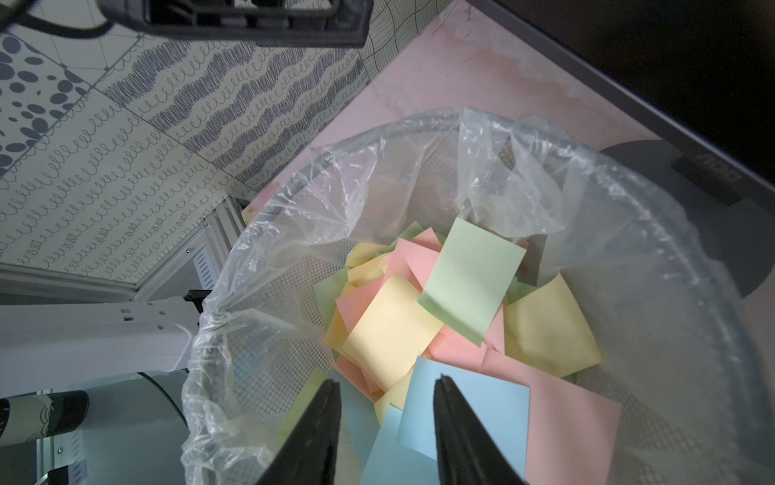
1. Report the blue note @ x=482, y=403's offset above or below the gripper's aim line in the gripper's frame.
7.1 centimetres down
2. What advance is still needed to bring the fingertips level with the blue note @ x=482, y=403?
4.5 centimetres
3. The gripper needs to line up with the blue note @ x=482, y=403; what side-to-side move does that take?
6.0 centimetres to the right
